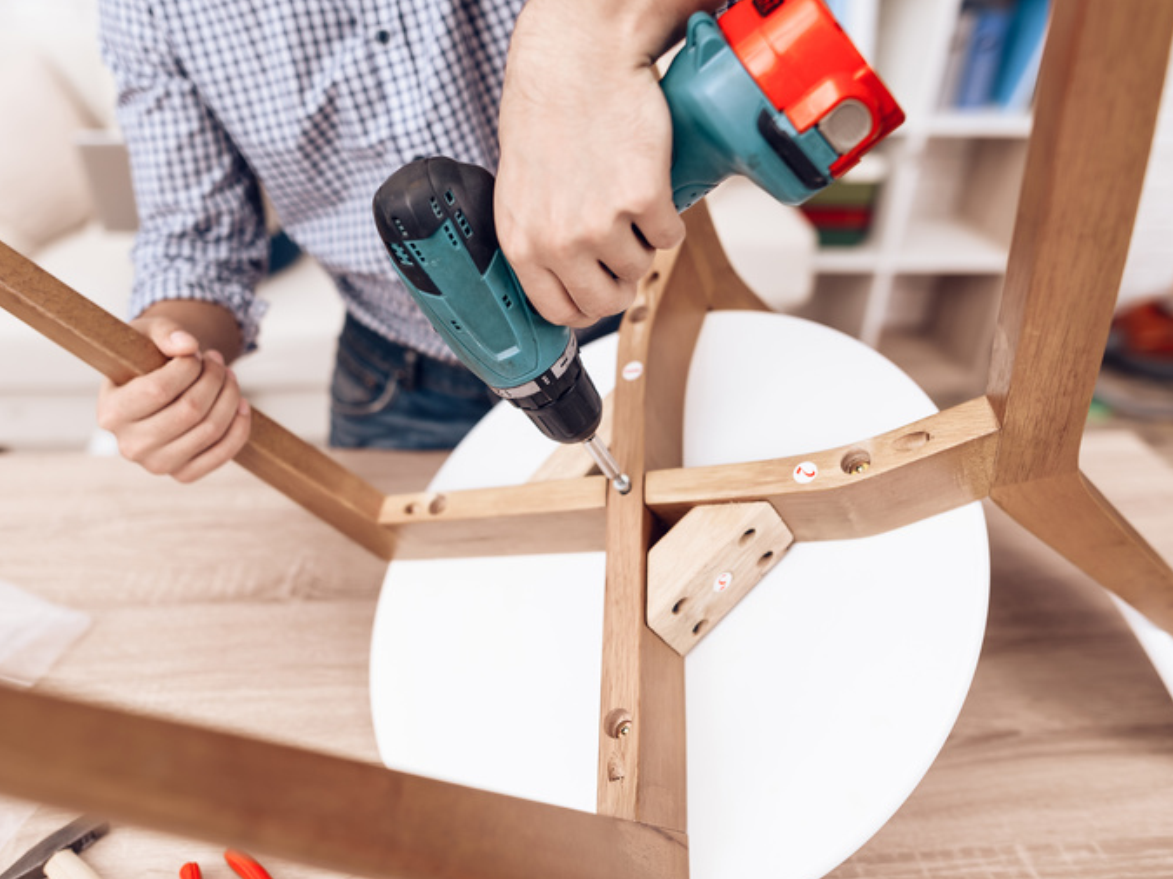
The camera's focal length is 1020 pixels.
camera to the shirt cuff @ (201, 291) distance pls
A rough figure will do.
0.75 metres.
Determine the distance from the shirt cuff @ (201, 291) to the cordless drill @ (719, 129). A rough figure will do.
0.45 metres.
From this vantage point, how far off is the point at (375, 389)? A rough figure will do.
0.95 metres.
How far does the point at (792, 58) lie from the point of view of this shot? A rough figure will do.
0.42 metres.
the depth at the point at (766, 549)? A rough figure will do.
0.50 metres.
